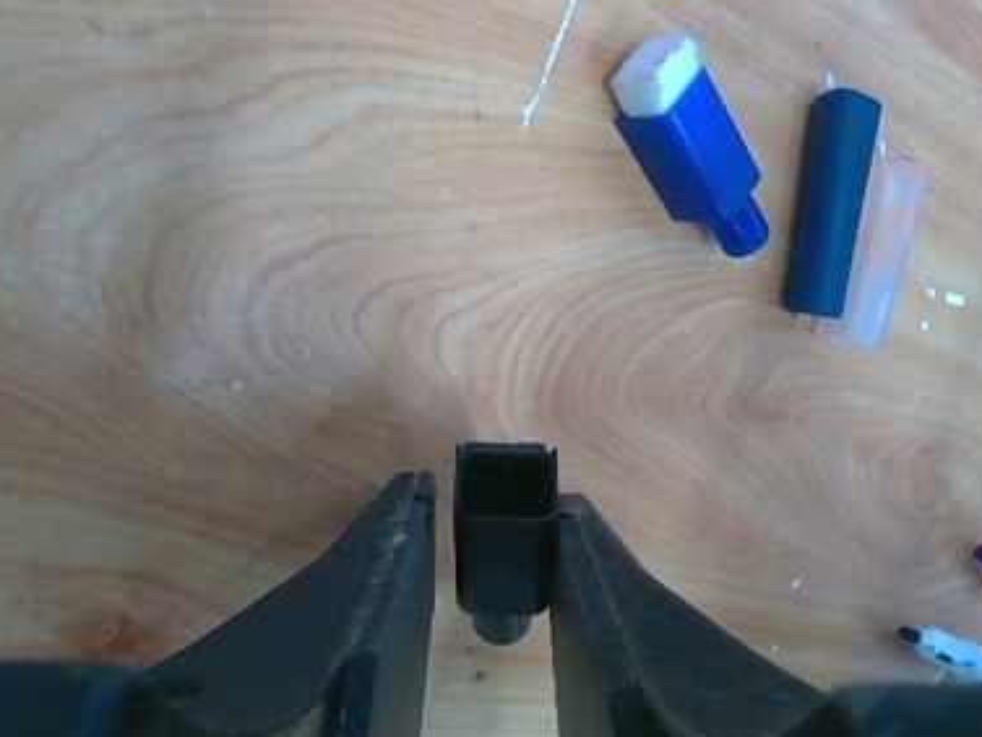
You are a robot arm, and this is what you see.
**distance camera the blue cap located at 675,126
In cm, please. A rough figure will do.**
16cm.

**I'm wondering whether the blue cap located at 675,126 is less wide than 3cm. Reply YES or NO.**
YES.

